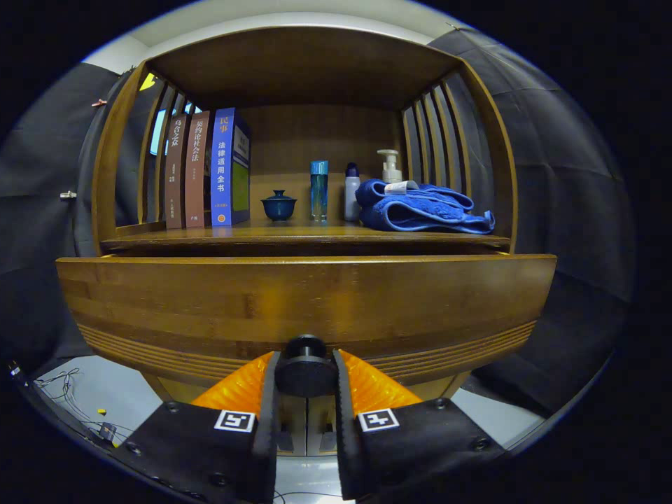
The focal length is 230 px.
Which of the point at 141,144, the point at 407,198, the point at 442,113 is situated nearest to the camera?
the point at 407,198

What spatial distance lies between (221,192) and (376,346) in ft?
1.219

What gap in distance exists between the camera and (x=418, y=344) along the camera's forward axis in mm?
163

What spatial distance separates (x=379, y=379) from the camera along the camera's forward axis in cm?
9.6

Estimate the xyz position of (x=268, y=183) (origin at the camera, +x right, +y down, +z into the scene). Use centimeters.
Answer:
(-16.0, -19.3, 51.9)

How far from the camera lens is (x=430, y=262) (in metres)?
0.154

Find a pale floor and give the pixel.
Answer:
[100, 395]

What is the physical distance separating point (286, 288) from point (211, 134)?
39.9 cm

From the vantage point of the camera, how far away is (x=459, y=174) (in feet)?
1.161

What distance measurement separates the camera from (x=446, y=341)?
0.168m

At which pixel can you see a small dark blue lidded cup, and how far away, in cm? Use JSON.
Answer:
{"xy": [279, 205], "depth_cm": 43.1}

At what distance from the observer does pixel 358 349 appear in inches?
6.12

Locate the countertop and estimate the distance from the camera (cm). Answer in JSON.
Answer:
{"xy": [303, 234], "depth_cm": 22.2}

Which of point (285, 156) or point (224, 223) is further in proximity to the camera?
point (285, 156)

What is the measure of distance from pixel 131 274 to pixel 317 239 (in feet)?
0.547

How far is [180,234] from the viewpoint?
0.246 m

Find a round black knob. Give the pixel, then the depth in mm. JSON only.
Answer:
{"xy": [305, 367], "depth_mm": 102}

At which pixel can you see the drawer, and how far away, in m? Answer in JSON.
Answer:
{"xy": [303, 304], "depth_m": 0.145}

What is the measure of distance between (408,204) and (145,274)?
10.99 inches

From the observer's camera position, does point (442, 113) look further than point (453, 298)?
Yes

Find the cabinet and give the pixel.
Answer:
(110, 168)

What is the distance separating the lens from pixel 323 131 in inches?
20.05

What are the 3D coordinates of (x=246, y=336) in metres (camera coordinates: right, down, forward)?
(-0.061, 0.068, 0.142)
